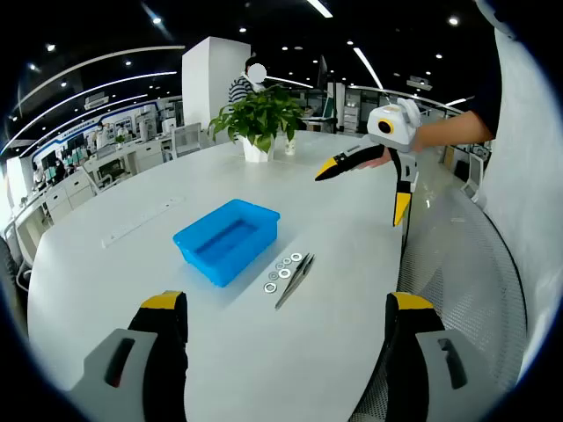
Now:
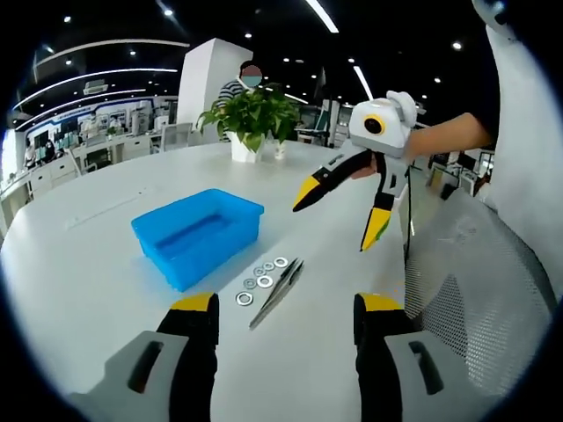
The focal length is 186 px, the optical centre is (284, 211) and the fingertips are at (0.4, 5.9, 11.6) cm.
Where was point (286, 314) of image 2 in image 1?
[301, 297]
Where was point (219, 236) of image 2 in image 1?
[247, 241]
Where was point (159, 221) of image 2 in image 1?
[196, 233]
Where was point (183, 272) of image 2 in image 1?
[223, 273]
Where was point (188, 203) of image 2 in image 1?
[217, 215]
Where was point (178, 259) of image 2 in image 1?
[220, 265]
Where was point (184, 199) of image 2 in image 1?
[213, 212]
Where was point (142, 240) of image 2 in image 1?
[185, 251]
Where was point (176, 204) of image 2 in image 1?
[207, 217]
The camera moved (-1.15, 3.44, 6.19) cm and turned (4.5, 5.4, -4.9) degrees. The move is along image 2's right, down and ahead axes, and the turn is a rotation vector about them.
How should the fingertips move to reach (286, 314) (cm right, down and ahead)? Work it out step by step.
Match in image 1: (301, 297)
Lens distortion: too large to triangulate
Depth ≈ 17.5 cm
Right of the camera ≈ 0.1 cm
Down from the camera ≈ 10.8 cm
Offset = (right, down, depth) - fingertips = (0.1, 10.8, 17.5) - (0.4, 5.9, 11.6) = (-0.3, 4.9, 5.9) cm
Would the fingertips close on that exact spot? no
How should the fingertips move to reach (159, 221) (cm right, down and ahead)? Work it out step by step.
Match in image 1: (196, 233)
Lens distortion: noticeable, but triangulation still works here
Corrected for the turn = (196, 233) rotated by (-4.5, -5.4, 4.9) degrees = (170, 241)
Disparity in y = 241 - 221 = 20 px
Pixels from centre = 241 - 211 = 30 px
Depth = (focal length × move down - pixels from centre × move ahead) / disparity = (186 × 3.44 - 30 × 6.19) / 20 = (639.84 - 185.7) / 20 = 454.14 / 20 = 22.7 cm
Right of the camera ≈ -18.3 cm
Down from the camera ≈ 1.5 cm
Offset = (right, down, depth) - fingertips = (-18.3, 1.5, 22.7) - (0.4, 5.9, 11.6) = (-18.7, -4.4, 11.1) cm
Would the fingertips close on that exact spot? no
